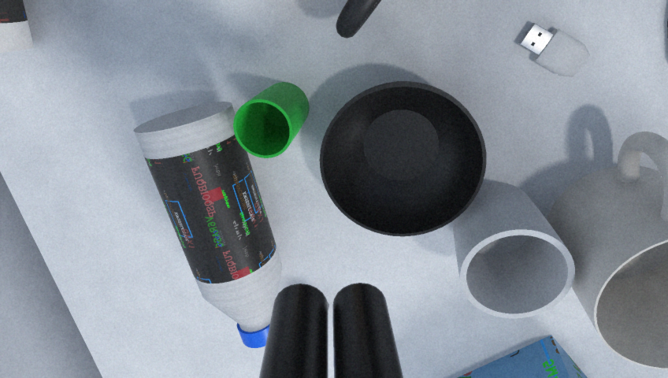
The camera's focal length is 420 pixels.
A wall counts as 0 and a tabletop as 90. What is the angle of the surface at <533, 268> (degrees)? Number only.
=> 2
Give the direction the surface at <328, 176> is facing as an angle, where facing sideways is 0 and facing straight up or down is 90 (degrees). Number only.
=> 9
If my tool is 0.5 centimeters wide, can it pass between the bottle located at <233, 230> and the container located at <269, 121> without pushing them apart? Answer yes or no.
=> Yes.
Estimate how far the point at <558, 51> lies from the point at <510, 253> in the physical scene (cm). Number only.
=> 12.5
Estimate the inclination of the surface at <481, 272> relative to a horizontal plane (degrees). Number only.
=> 88
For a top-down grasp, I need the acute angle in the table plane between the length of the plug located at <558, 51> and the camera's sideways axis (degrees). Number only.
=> 27
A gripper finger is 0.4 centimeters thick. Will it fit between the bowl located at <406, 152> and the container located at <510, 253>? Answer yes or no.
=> Yes.
